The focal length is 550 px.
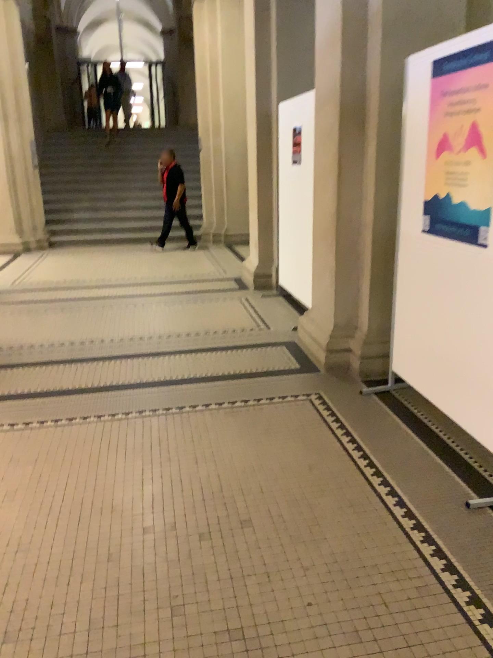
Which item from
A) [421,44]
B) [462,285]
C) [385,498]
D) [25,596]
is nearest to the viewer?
[25,596]

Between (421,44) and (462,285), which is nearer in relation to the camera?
(462,285)

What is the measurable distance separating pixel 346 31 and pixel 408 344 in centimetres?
194

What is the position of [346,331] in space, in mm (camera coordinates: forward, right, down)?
(3775, 696, 67)

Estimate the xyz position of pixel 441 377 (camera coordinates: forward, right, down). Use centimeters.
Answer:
(285, 102, 29)

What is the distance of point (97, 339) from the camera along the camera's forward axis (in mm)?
4586

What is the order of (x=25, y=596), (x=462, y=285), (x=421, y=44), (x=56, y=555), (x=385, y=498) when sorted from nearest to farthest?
(x=25, y=596), (x=56, y=555), (x=385, y=498), (x=462, y=285), (x=421, y=44)

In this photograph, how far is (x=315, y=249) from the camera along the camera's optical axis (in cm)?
383

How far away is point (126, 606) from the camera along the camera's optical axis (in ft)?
6.00

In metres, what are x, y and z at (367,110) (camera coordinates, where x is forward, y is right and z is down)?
(3.35, 0.74, -1.29)

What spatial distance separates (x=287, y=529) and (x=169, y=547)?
18.6 inches

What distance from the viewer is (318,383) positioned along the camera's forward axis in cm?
363

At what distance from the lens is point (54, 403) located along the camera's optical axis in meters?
3.37

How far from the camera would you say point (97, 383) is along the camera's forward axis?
3.68 m

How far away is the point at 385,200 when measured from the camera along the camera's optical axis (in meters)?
3.44

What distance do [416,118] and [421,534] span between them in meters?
2.02

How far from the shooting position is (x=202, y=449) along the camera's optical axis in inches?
112

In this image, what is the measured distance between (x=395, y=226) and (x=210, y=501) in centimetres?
197

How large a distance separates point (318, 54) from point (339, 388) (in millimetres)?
2170

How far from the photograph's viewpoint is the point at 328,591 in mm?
1876

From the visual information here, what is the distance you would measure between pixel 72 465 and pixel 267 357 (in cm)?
176

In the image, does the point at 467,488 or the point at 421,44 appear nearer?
the point at 467,488

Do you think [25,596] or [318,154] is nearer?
[25,596]
